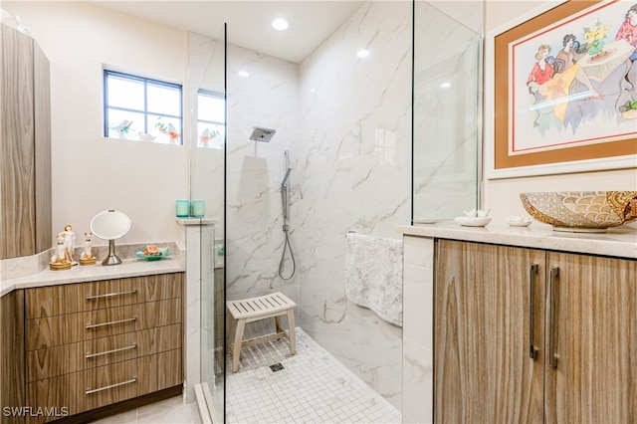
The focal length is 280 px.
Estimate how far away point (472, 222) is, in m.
1.084
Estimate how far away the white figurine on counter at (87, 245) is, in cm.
202.5
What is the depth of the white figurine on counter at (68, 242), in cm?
193.8
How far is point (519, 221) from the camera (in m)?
1.075
